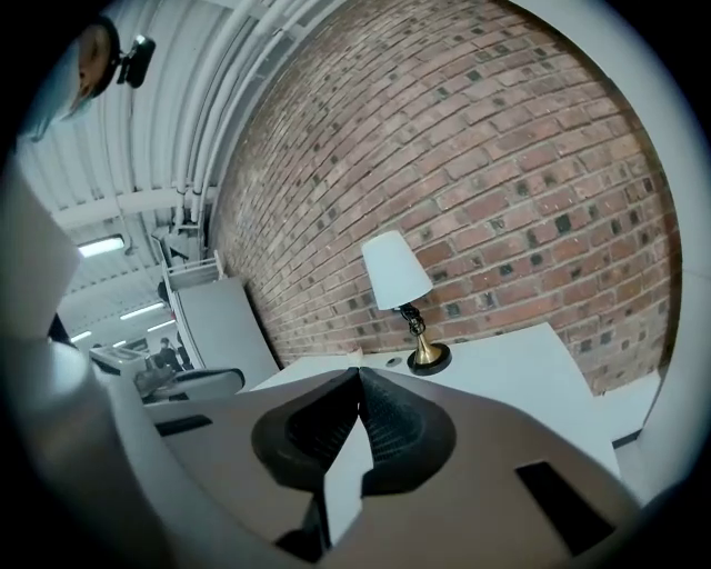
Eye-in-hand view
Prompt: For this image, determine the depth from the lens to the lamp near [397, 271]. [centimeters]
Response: 38.4 cm

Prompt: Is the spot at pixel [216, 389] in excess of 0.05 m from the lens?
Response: yes

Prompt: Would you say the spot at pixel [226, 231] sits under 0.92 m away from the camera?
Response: no

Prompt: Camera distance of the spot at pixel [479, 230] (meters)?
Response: 0.369 m

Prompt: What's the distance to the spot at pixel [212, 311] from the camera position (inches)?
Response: 41.1 in

